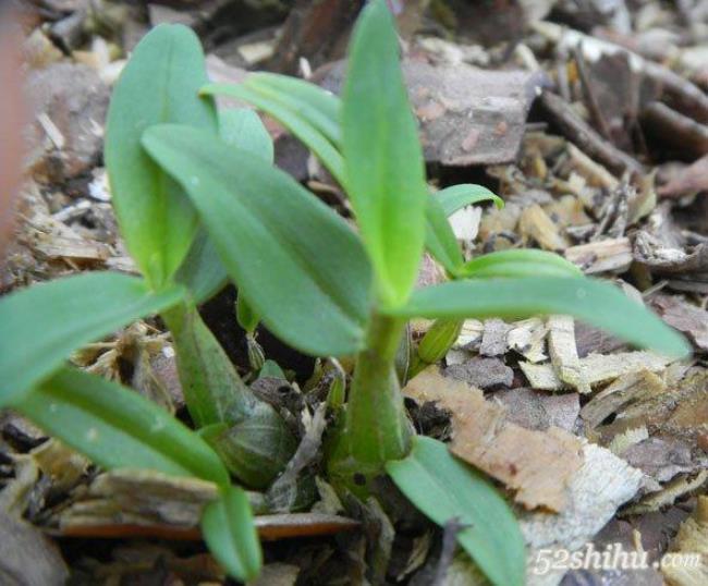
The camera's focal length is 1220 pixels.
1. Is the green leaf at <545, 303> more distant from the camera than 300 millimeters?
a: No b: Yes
a
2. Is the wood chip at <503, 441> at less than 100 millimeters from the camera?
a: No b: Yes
a
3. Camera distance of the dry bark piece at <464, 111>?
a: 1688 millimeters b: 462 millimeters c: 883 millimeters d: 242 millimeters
d
